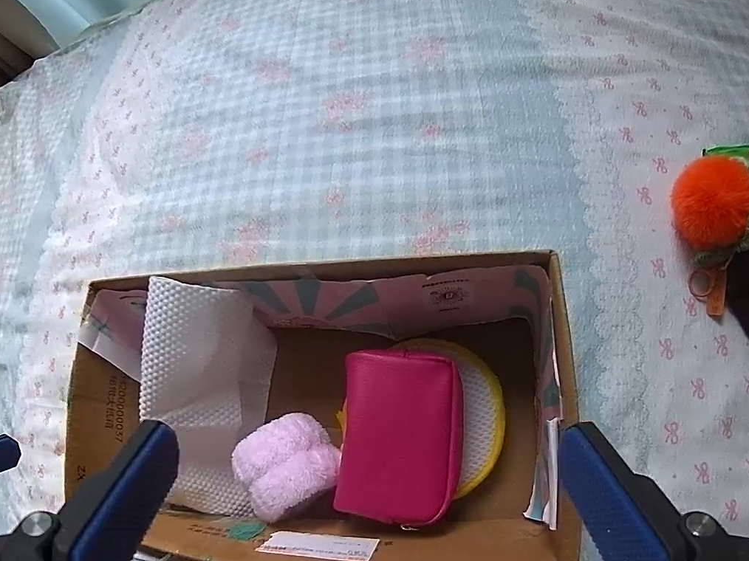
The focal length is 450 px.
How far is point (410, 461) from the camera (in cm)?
24.1
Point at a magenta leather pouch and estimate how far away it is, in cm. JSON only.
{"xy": [402, 438], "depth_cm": 24.5}
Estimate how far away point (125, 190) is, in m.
0.468
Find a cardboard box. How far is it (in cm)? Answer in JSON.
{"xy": [484, 545], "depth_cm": 22.0}
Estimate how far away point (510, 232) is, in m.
0.332
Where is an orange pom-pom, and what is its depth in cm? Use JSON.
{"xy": [714, 192], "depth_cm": 23.6}
